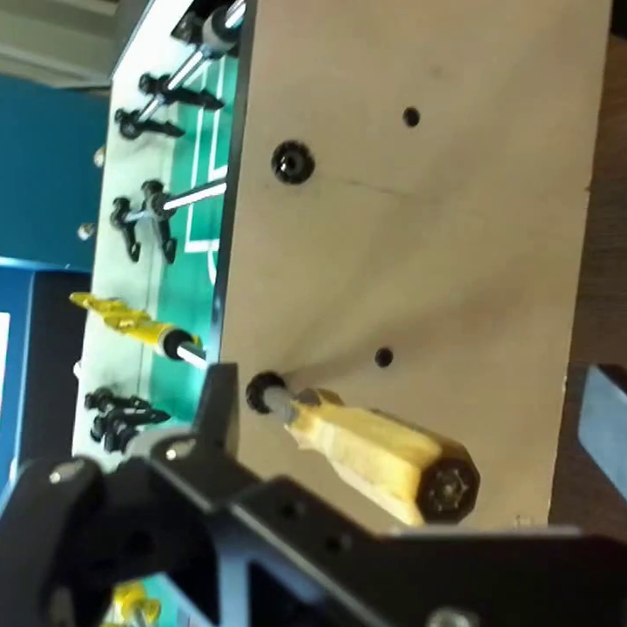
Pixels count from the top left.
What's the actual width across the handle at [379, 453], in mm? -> I'd put it at 35 millimetres.
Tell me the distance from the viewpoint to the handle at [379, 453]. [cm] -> The camera is 25.4 centimetres from the handle at [379, 453].
